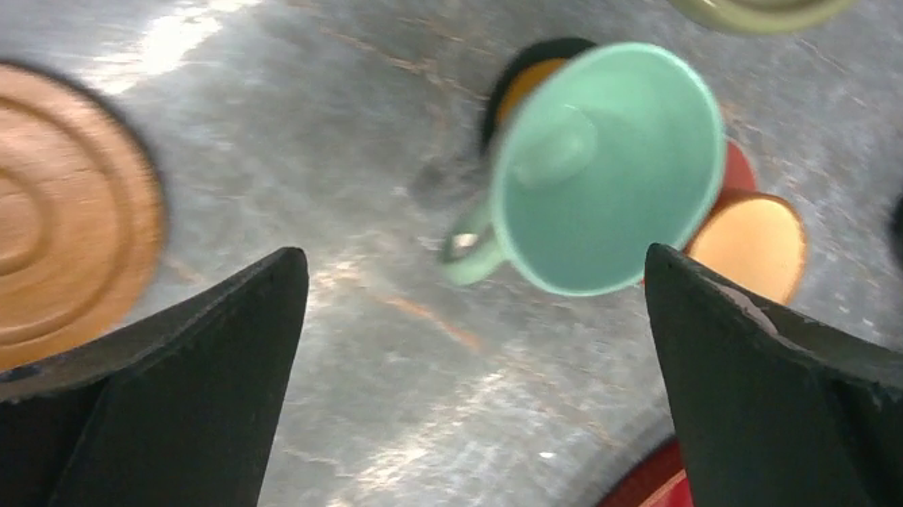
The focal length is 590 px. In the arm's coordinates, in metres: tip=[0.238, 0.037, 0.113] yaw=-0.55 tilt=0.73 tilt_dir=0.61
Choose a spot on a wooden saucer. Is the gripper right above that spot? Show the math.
Wooden saucer: pixel (7, 207)
Where the gripper would land: (391, 180)
Offset right in the image ~ -0.135 m
Offset up in the image ~ 0.002 m
Image right, in the arm's axes = (cos(yaw), sin(yaw)) = (cos(-0.55), sin(-0.55)) = (0.853, -0.523)
Image up, in the arm's axes = (-sin(yaw), cos(yaw)) = (0.523, 0.853)
Move = offset right * image right + offset up * image up = -0.135 * (0.853, -0.523) + 0.002 * (0.523, 0.853) = (-0.114, 0.072) m
New position = tip + move = (0.238, 0.037) + (-0.114, 0.072) = (0.124, 0.109) m
Distance to move = sqrt((-0.114)**2 + 0.072**2) = 0.135 m
Lined up (within 0.02 m)? 0.135 >= 0.02, so no
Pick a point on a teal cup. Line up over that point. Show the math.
Teal cup: pixel (608, 166)
Where the gripper would land: (391, 180)
Offset right in the image ~ 0.093 m
Offset up in the image ~ 0.002 m
Image right, in the arm's axes = (cos(yaw), sin(yaw)) = (cos(-0.55), sin(-0.55)) = (0.853, -0.523)
Image up, in the arm's axes = (-sin(yaw), cos(yaw)) = (0.523, 0.853)
Move = offset right * image right + offset up * image up = 0.093 * (0.853, -0.523) + 0.002 * (0.523, 0.853) = (0.080, -0.047) m
New position = tip + move = (0.238, 0.037) + (0.080, -0.047) = (0.318, -0.010) m
Distance to move = sqrt(0.080**2 + (-0.047)**2) = 0.093 m
Already lined up (within 0.02 m)? 0.093 >= 0.02, so no
